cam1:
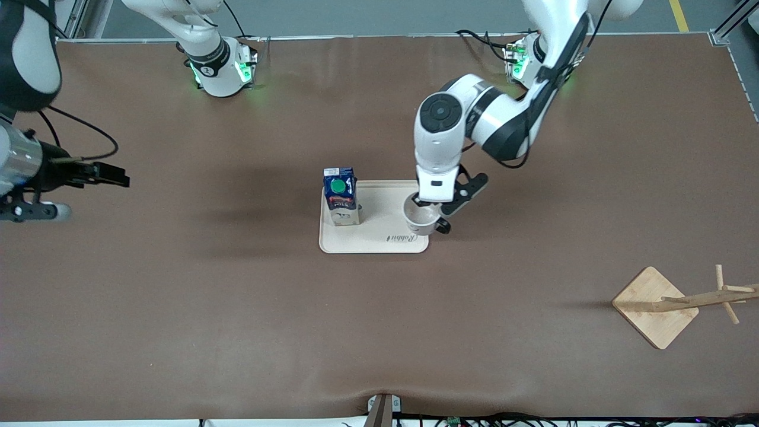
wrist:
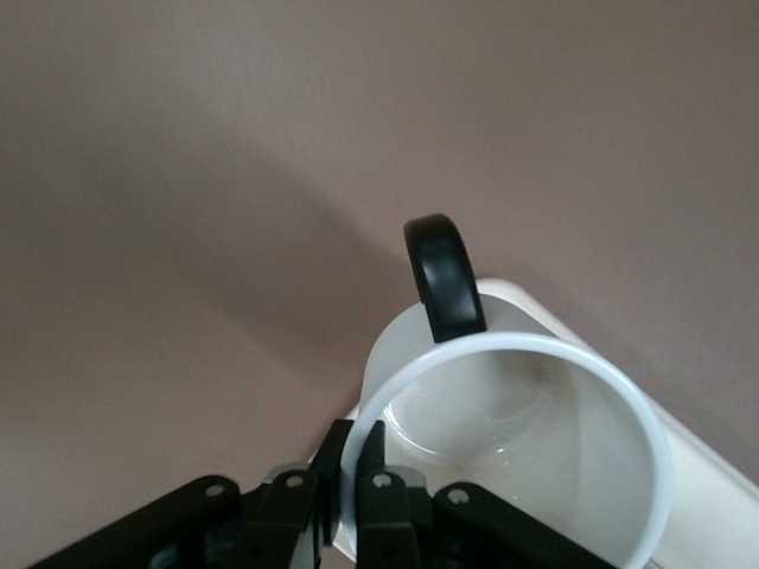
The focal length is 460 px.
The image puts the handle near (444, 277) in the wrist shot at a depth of 0.126 m.
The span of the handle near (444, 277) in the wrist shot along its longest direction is 0.036 m.
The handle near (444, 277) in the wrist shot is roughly 0.016 m across.
